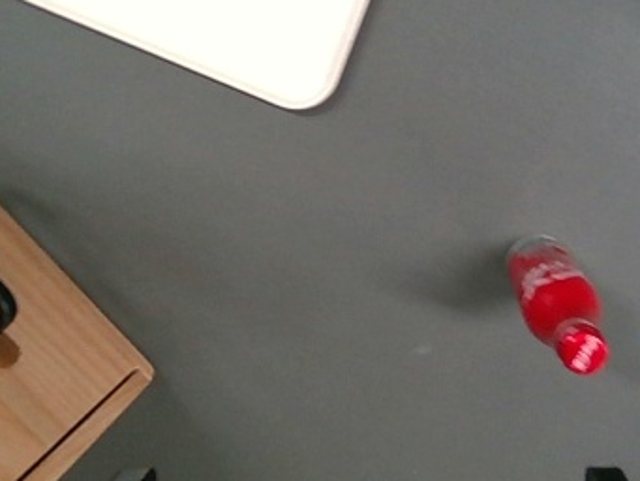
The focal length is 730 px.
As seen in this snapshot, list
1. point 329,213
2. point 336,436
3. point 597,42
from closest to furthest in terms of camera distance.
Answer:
point 597,42
point 329,213
point 336,436

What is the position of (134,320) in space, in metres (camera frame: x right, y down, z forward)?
(-0.158, 0.069, 0.650)

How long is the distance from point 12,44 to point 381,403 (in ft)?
1.391

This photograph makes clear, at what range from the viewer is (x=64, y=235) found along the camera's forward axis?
2.099ft

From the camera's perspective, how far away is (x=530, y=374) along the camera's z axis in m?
0.611

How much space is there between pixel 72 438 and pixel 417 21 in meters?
0.396

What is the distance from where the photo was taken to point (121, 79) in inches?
23.62

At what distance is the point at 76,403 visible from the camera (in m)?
0.554

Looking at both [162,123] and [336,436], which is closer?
[162,123]

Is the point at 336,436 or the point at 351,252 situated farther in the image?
the point at 336,436

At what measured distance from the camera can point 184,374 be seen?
25.81 inches

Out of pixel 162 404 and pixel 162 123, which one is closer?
pixel 162 123

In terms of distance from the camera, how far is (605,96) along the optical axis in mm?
549

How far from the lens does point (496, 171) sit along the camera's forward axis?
1.885ft

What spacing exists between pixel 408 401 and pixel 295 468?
122 millimetres

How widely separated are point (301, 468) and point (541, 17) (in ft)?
1.442

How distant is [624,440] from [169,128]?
1.550ft

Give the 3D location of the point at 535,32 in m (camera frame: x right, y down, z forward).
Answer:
(0.168, -0.162, 0.545)

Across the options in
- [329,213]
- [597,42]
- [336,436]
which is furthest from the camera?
[336,436]

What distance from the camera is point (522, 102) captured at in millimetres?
559

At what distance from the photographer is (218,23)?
0.576 m

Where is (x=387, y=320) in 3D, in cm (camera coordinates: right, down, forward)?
(5.9, 6.8, 61.7)

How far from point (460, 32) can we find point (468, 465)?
1.228 ft
